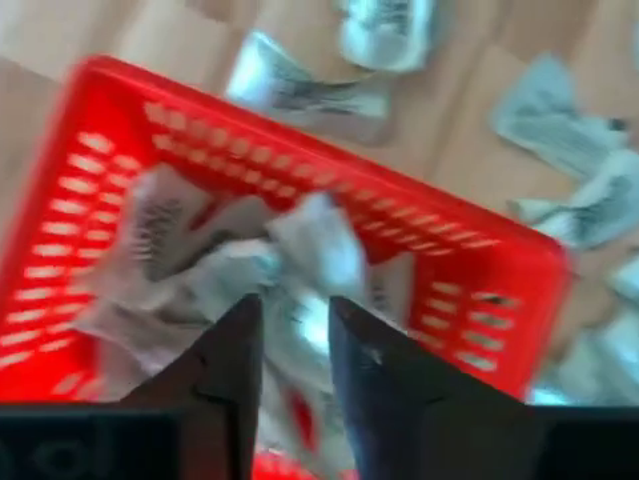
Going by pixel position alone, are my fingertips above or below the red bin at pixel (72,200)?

Below.

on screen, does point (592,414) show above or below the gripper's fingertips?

Below.

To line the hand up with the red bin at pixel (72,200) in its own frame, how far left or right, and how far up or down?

Left by 0.066 m, up by 0.024 m.

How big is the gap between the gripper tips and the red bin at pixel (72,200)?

0.075 m.

